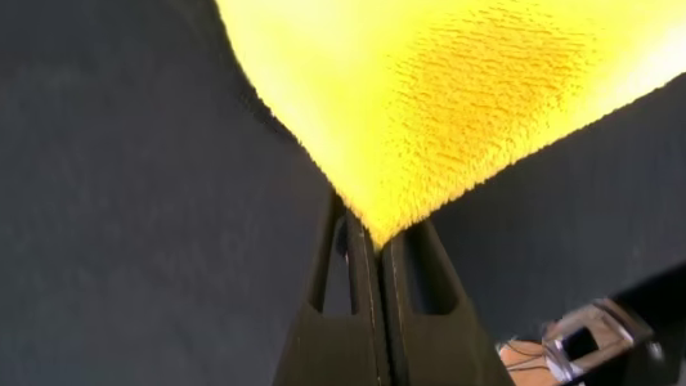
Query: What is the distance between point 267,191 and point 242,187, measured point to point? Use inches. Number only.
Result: 0.6
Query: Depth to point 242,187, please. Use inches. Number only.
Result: 9.3
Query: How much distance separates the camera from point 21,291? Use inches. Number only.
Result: 9.4
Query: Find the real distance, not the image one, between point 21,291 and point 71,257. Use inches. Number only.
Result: 1.6
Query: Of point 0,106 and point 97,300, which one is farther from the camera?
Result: point 97,300
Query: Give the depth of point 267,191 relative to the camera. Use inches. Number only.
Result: 9.3
